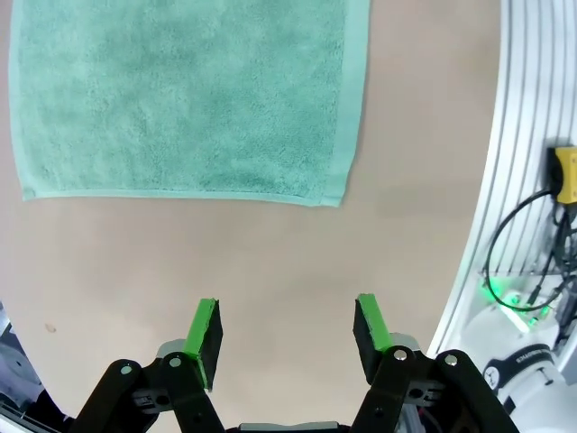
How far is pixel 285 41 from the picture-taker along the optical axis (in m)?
0.223

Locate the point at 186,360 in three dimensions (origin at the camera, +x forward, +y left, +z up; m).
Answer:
(0.099, 0.034, -0.046)

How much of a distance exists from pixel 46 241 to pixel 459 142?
0.433 metres

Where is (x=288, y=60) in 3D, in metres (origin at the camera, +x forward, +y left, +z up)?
(0.230, -0.001, 0.124)

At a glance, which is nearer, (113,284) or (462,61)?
(462,61)

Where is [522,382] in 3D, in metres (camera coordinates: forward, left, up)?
(0.339, -0.334, -0.227)

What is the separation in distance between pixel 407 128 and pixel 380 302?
171mm

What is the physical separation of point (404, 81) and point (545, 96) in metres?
0.317

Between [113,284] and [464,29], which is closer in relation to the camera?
[464,29]

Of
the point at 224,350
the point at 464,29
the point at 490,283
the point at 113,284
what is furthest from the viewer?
the point at 490,283

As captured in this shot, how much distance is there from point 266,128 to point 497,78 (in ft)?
0.680

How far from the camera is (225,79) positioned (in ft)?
0.776

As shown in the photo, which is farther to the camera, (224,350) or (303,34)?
(224,350)

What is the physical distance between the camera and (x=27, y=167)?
26.6 centimetres

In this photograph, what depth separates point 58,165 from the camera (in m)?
0.265

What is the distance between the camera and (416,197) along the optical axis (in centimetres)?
27.0

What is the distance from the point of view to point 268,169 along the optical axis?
265 millimetres

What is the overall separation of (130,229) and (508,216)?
505 mm

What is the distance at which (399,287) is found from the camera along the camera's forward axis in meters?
0.307

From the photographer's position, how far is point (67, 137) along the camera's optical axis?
0.833 ft

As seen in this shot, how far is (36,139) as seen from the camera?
254mm

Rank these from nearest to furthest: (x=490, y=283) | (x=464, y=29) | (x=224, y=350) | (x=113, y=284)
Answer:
(x=464, y=29)
(x=113, y=284)
(x=224, y=350)
(x=490, y=283)

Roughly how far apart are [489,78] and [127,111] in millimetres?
312
